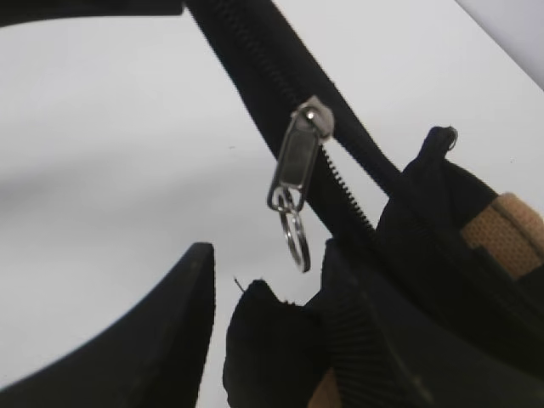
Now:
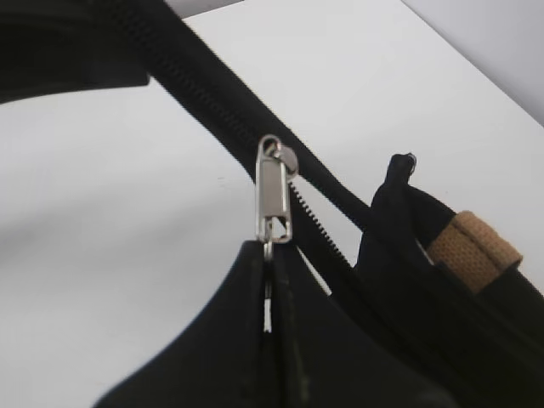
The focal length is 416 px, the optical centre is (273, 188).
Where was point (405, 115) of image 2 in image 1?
[430, 96]
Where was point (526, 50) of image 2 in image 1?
out of view
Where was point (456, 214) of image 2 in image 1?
[499, 196]
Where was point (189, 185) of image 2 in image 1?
[198, 152]
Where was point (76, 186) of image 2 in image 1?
[81, 143]
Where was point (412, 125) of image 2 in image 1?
[437, 107]
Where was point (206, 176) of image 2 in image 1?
[216, 143]
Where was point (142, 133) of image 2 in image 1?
[153, 93]
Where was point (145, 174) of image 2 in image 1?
[154, 137]
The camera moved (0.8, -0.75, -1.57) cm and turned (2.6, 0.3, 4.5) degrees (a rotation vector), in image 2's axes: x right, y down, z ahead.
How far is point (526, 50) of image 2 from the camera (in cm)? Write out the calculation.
In image 1: out of view, so can't triangulate
Depth by eye ≈ 41.5 cm
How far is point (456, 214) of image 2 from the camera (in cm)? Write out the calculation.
In image 1: (499, 196)
Lens distortion: small
Corrected for the turn = (499, 196) rotated by (-2.6, -0.3, -4.5) degrees = (497, 197)
Shift in x = 497 − 456 = 41 px
Pixels from centre = 497 − 273 = 224 px
Depth = (focal length × move right − pixels from centre × move ahead) / shift = (416 × 0.8 − 224 × (-1.57)) / 41 = (332.8 − (-351.68)) / 41 = 684.48 / 41 = 16.7 cm
